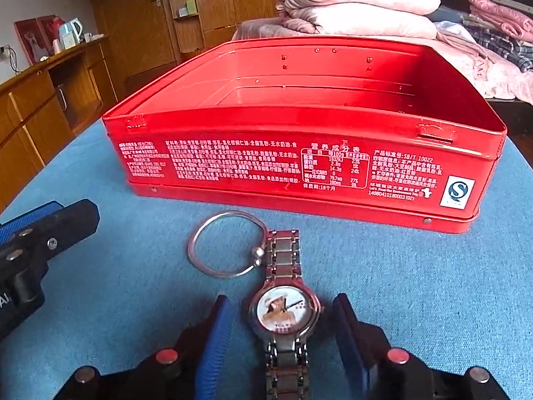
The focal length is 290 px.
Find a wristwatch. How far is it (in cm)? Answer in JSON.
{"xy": [284, 314], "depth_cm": 11.9}
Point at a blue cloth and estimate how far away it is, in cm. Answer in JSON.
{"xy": [500, 295], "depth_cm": 11.7}
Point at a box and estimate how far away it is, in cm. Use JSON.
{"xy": [348, 128], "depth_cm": 12.2}
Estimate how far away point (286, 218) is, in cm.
16.9
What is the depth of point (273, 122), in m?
0.13
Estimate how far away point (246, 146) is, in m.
0.14
